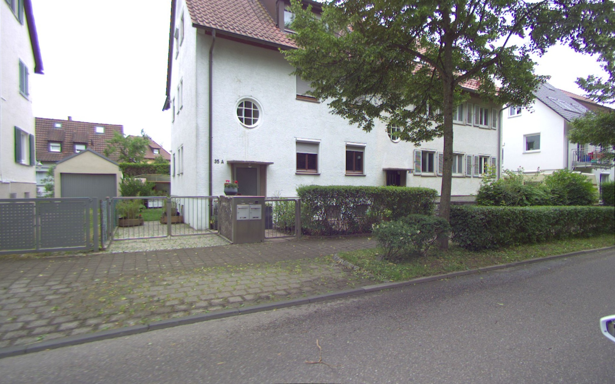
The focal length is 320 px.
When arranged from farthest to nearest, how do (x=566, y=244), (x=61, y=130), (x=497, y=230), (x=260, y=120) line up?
(x=61, y=130)
(x=260, y=120)
(x=566, y=244)
(x=497, y=230)

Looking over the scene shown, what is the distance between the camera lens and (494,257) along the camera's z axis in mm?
7261

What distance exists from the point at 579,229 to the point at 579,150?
627 inches

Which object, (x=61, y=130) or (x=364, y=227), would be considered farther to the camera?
(x=61, y=130)

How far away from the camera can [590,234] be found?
11.5 meters

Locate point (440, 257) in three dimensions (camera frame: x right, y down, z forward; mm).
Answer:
(2769, 1279, 6689)

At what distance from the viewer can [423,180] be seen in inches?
639

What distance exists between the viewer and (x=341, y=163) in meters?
13.7

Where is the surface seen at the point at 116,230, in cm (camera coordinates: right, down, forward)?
(-643, 116, 1046)

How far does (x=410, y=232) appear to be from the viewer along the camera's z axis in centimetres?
637

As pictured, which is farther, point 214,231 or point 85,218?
point 214,231

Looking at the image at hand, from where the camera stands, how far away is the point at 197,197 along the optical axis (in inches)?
423

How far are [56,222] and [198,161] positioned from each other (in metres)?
4.67

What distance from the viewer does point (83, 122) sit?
35.2 m

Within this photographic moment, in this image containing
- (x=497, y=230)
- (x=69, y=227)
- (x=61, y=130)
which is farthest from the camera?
(x=61, y=130)

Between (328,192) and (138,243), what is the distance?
17.6 feet

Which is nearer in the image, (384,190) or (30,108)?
(384,190)

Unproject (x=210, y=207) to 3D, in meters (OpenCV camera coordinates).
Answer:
(-3.46, 0.45, 10.99)

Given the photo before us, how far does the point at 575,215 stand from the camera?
10.6 metres

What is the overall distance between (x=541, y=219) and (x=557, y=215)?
50.2 inches

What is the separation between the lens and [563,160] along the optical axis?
75.8ft

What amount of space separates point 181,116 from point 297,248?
342 inches

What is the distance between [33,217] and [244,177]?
6.36m
